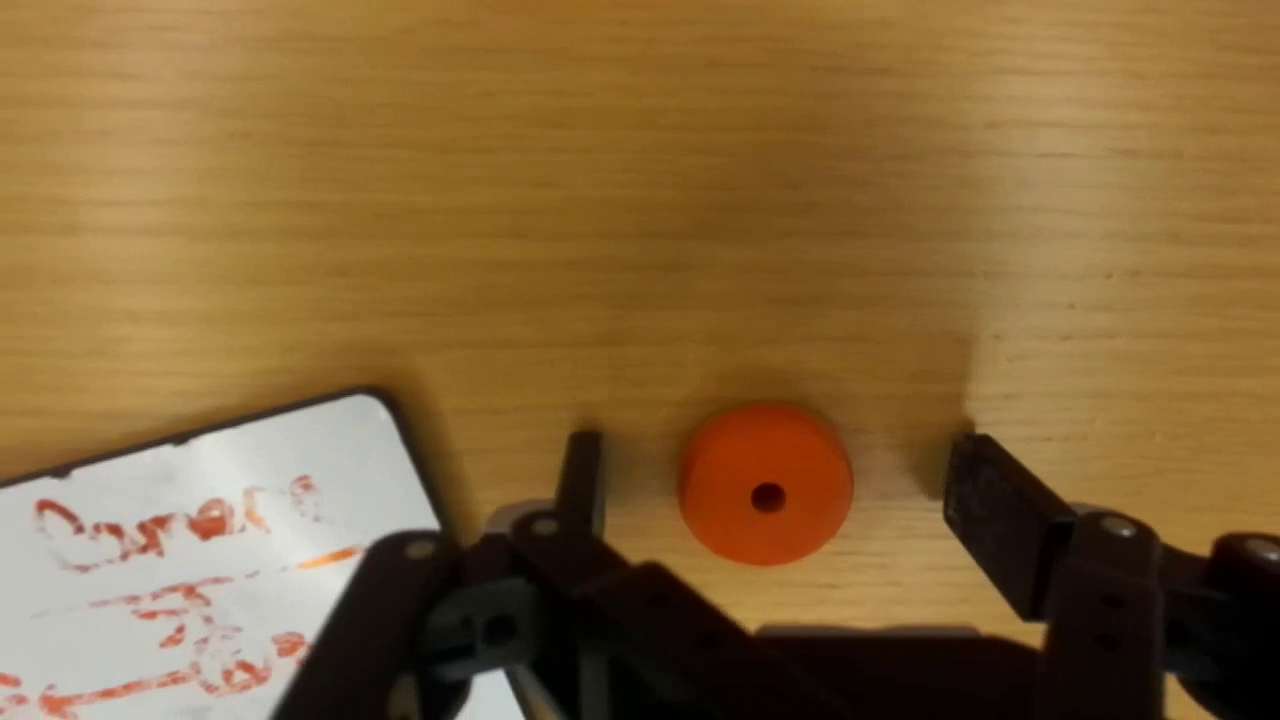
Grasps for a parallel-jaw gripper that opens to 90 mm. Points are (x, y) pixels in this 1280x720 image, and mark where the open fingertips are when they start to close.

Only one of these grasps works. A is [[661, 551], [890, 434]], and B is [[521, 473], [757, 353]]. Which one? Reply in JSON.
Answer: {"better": "A", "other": "misses"}

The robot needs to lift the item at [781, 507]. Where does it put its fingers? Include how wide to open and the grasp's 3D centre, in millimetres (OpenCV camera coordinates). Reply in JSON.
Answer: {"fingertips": [[633, 518], [891, 431]], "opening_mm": 60, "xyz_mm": [26, 25, 163]}

